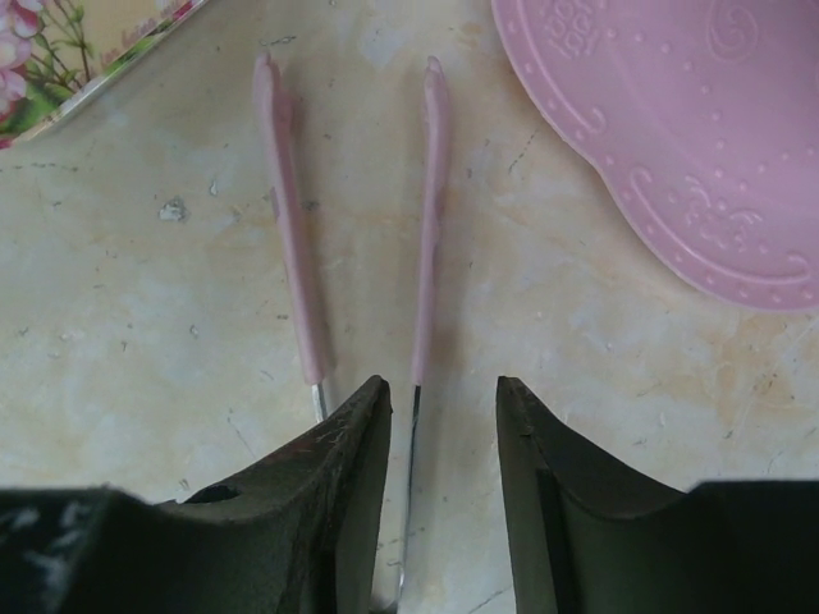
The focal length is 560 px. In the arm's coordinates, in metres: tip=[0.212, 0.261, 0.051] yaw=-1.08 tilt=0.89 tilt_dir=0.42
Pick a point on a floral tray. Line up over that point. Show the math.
Floral tray: pixel (18, 56)
Spot straight below the gripper: (438, 372)
Error right in the picture ≈ -0.129 m
Error up in the picture ≈ 0.097 m
Picture right, in the arm's axes = (cos(yaw), sin(yaw)) = (cos(-1.08), sin(-1.08)) = (0.471, -0.882)
Picture up, in the arm's axes = (-sin(yaw), cos(yaw)) = (0.882, 0.471)
Move = error right * picture right + error up * picture up = -0.129 * (0.471, -0.882) + 0.097 * (0.882, 0.471) = (0.025, 0.159) m
Goal = tip + move = (0.212, 0.261) + (0.025, 0.159) = (0.237, 0.420) m
Length of the move = sqrt(0.025^2 + 0.159^2) = 0.161 m
Lined up to begin with (within 0.02 m)? 0.161 >= 0.02, so no
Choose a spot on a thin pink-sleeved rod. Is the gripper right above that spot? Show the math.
Thin pink-sleeved rod: pixel (274, 105)
Spot straight below the gripper: (438, 372)
Error right in the picture ≈ -0.053 m
Error up in the picture ≈ 0.085 m
Picture right, in the arm's axes = (cos(yaw), sin(yaw)) = (cos(-1.08), sin(-1.08)) = (0.471, -0.882)
Picture up, in the arm's axes = (-sin(yaw), cos(yaw)) = (0.882, 0.471)
Move = error right * picture right + error up * picture up = -0.053 * (0.471, -0.882) + 0.085 * (0.882, 0.471) = (0.050, 0.087) m
Goal = tip + move = (0.212, 0.261) + (0.050, 0.087) = (0.262, 0.348) m
Length of the move = sqrt(0.050^2 + 0.087^2) = 0.100 m
Lined up (within 0.02 m)? 0.100 >= 0.02, so no
